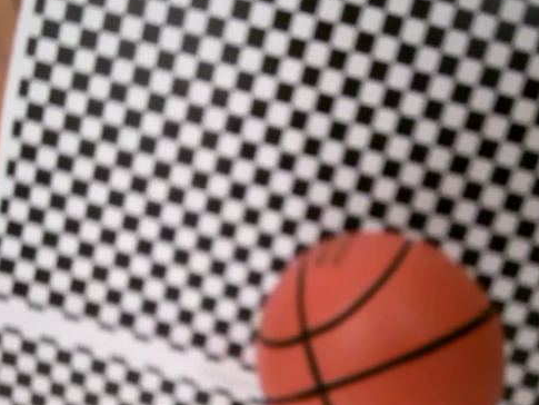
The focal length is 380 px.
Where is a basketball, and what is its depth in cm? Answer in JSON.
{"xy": [381, 358], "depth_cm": 7.4}
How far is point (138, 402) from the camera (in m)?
0.14
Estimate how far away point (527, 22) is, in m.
0.11
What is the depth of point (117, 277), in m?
0.13
